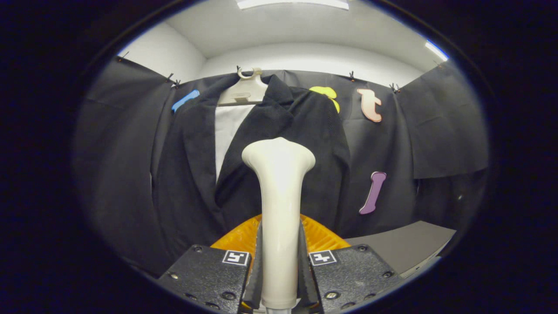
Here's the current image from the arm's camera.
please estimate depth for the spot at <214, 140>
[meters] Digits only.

0.231

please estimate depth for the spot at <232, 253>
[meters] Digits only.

0.065

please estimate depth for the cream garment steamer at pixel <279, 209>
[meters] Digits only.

0.117

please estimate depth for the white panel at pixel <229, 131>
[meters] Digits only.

0.235

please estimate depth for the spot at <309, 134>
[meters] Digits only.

0.229

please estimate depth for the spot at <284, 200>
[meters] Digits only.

0.122

